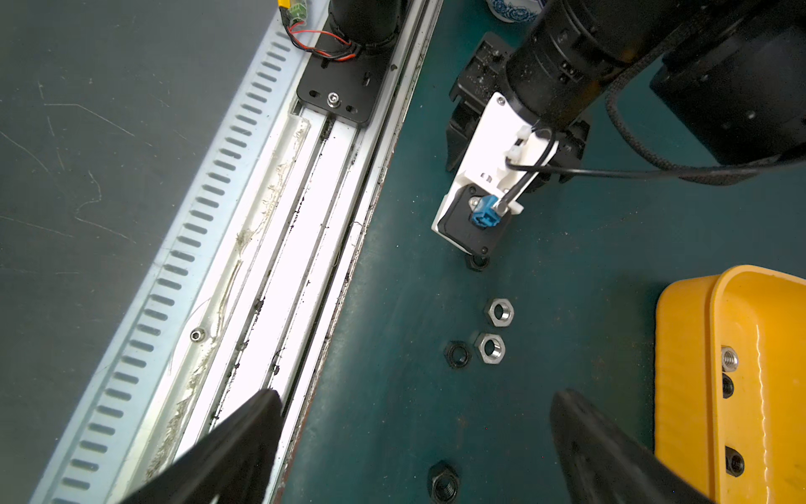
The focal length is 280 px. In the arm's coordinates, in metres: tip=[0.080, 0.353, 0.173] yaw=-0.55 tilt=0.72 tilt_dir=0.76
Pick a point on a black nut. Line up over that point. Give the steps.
Black nut: pixel (456, 354)
Spot straight below the gripper: (371, 351)
Offset right in the image ≈ 0.078 m
Offset up in the image ≈ -0.004 m
Image right, in the arm's axes = (cos(yaw), sin(yaw)) = (cos(-0.55), sin(-0.55)) = (0.853, -0.523)
Image up, in the arm's axes = (-sin(yaw), cos(yaw)) = (0.523, 0.853)
Move = offset right * image right + offset up * image up = 0.078 * (0.853, -0.523) + (-0.004) * (0.523, 0.853) = (0.064, -0.044) m
Goal = tip + move = (0.080, 0.353) + (0.064, -0.044) = (0.144, 0.309) m
Length of the move = sqrt(0.064^2 + (-0.044)^2) = 0.078 m
Already lined up (within 0.02 m)? 0.078 >= 0.02, so no
